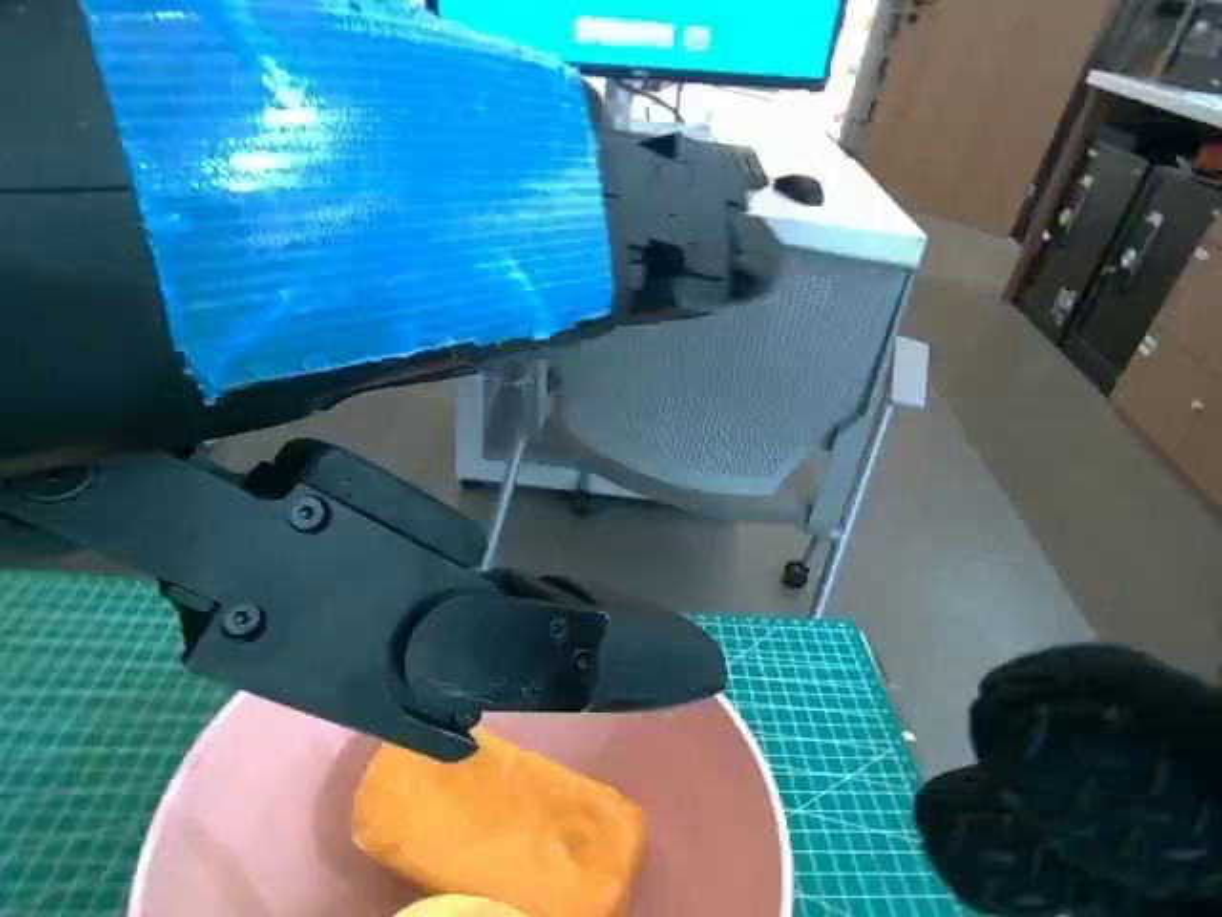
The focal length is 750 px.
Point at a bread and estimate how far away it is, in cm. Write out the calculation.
Position in the image: (501, 828)
Opposite edges: (366, 770), (631, 888)
Apparent span = √((631 − 366)² + (888 − 770)²) = 290 px
Real span ≈ 10.9 cm
Distance from the camera = focal length × real span ÷ apparent span = 750 × 10.9 ÷ 290 = 28.2 cm
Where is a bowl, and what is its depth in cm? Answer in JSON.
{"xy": [724, 805], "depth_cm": 27.2}
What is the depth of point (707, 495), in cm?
106.0
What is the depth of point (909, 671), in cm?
152.7
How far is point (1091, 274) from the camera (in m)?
2.94
